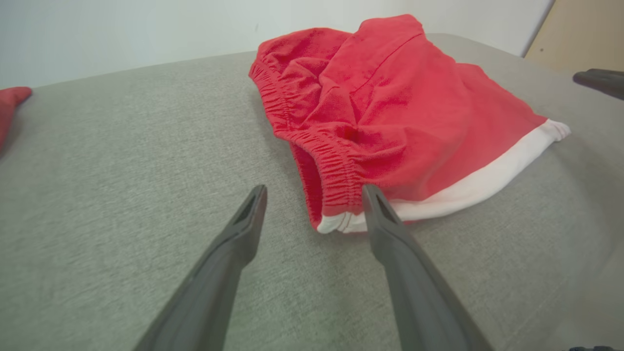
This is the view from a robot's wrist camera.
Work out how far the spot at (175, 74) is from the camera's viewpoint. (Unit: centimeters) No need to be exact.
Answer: 29cm.
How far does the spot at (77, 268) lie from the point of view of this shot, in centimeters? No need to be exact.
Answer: 12cm.
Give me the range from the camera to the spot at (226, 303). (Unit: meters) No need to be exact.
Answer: 0.07m.
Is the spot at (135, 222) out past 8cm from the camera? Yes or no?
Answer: Yes.
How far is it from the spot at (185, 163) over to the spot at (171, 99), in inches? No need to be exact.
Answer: 4in.
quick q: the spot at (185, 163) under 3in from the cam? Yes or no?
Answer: No.
